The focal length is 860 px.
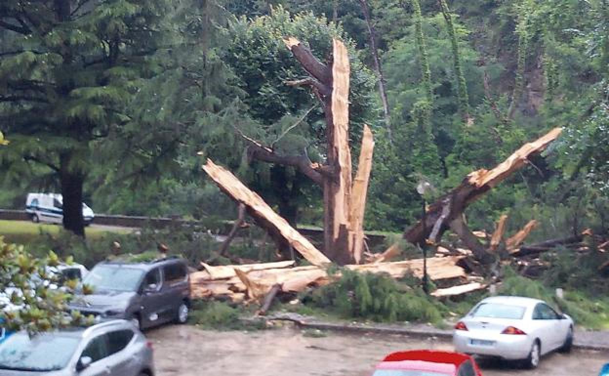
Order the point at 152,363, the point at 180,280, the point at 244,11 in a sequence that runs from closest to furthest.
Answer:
the point at 152,363, the point at 180,280, the point at 244,11

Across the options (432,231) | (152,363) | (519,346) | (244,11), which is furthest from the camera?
(244,11)

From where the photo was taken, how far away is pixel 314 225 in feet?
151

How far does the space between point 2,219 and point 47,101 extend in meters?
22.5

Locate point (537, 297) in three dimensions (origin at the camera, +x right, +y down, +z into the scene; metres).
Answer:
(5.89, 2.77, 21.72)

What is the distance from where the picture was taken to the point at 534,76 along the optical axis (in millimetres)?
50156

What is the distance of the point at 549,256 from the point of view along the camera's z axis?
82.8ft

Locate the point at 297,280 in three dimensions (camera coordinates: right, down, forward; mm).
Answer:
(-194, 2521, 23500)

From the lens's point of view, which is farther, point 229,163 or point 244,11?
point 244,11

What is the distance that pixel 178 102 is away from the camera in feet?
100

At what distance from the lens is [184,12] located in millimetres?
30500

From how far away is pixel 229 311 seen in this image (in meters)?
22.2

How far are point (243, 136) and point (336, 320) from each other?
7303 mm

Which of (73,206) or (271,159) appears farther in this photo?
(73,206)

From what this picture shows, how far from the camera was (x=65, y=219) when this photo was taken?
34906 mm

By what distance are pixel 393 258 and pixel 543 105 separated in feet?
64.2

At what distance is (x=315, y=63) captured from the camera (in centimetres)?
2558

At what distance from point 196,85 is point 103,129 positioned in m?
5.23

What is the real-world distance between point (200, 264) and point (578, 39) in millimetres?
13229

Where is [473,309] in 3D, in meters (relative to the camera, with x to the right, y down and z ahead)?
(3.44, 2.49, 17.52)

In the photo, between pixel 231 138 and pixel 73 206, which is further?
pixel 73 206

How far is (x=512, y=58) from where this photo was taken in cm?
5103

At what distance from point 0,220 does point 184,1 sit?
26.7 meters
